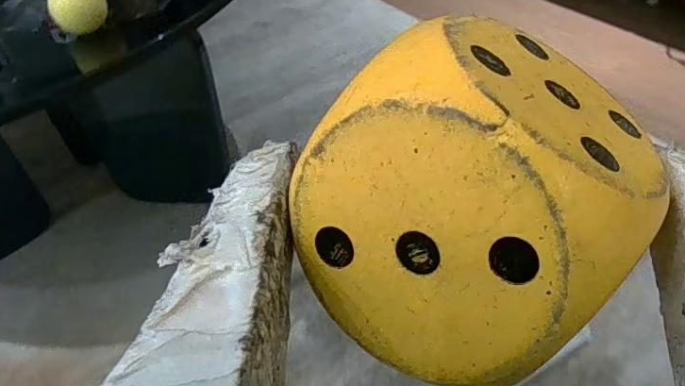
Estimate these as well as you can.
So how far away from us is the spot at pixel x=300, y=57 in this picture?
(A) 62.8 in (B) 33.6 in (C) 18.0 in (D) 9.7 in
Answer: (A)
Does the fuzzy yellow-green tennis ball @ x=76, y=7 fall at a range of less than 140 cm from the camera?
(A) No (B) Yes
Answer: (B)
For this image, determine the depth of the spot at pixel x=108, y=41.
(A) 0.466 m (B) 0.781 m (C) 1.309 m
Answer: (B)
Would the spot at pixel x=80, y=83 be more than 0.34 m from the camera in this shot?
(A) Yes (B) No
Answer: (A)
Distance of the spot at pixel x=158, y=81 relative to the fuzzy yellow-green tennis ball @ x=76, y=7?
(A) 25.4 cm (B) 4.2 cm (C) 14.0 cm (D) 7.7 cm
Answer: (A)
